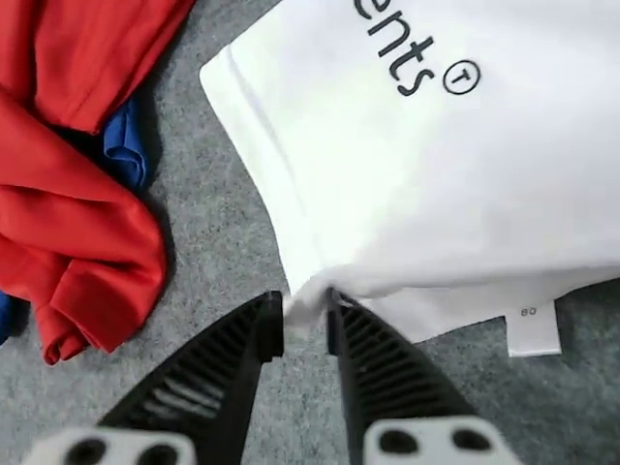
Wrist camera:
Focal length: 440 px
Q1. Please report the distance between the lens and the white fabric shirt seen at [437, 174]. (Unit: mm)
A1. 151 millimeters

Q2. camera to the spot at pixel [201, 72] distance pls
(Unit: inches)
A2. 7.6 inches

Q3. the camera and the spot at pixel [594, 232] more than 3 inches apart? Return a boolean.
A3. True

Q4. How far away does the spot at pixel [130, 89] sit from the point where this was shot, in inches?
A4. 8.2 inches

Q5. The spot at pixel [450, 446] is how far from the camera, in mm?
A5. 74 millimeters

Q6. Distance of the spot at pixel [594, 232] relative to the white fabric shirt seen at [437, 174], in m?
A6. 0.049 meters

